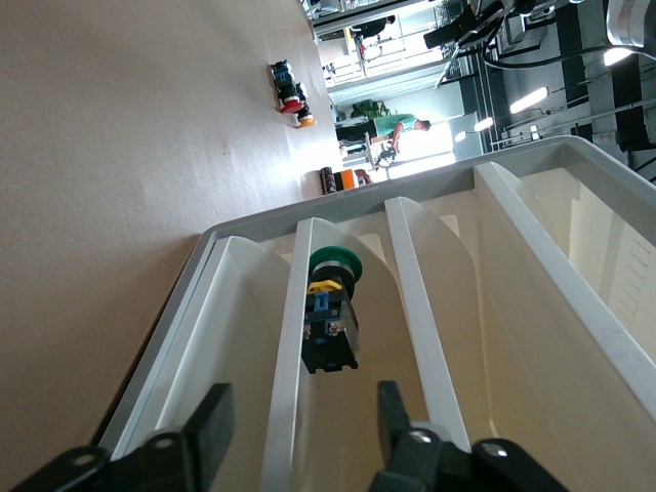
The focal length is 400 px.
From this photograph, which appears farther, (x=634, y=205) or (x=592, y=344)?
(x=634, y=205)

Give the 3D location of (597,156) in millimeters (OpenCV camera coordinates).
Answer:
(169, -60, 250)

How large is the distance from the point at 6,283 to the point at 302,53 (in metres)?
1.041

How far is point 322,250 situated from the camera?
0.270 m

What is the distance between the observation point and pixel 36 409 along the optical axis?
0.156m

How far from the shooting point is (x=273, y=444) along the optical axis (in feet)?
0.521

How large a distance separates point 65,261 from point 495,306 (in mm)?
276

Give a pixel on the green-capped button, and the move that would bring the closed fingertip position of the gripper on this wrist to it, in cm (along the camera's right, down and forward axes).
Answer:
[330,306], offset (1.0, -2.9, 6.9)

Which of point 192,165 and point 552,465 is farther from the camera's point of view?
point 192,165

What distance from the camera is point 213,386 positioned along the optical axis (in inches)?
6.01

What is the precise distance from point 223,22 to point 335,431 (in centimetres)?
46.7

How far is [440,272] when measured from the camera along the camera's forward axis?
317 mm

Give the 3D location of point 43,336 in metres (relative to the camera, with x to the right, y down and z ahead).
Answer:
(-0.121, 0.036, 0.166)

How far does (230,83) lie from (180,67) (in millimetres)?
117

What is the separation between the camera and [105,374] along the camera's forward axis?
0.193 m

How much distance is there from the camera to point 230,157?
0.409 meters

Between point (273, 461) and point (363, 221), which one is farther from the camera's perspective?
point (363, 221)

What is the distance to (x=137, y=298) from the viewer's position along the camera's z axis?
8.97 inches
